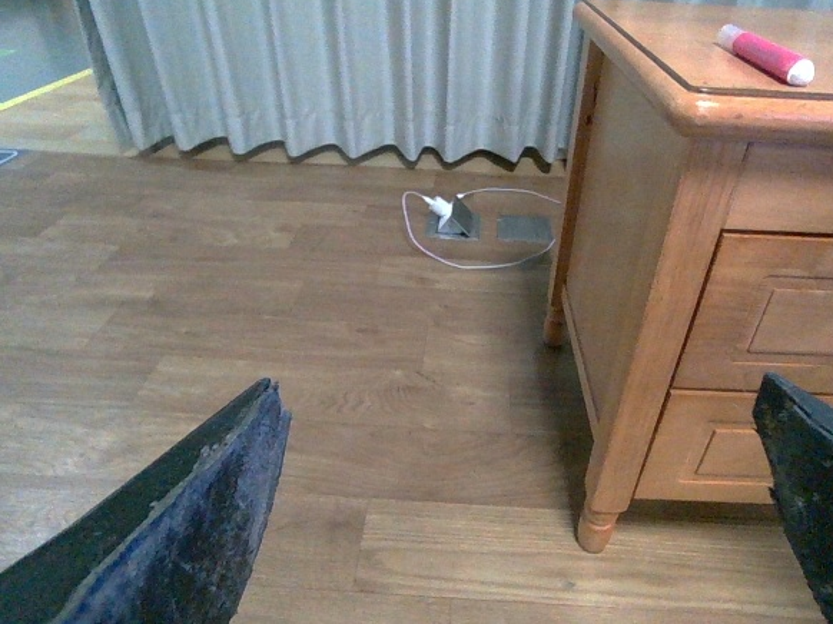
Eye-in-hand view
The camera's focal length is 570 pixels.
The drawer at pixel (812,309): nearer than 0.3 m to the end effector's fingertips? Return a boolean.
False
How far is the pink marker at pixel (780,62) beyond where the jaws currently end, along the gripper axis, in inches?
11.9 in
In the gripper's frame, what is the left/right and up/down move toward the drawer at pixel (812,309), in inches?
10.2 in to the right and 6.3 in down
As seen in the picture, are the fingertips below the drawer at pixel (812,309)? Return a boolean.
True
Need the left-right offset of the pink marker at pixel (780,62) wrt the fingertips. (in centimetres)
19.5 cm to the right
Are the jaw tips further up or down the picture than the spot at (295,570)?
Up
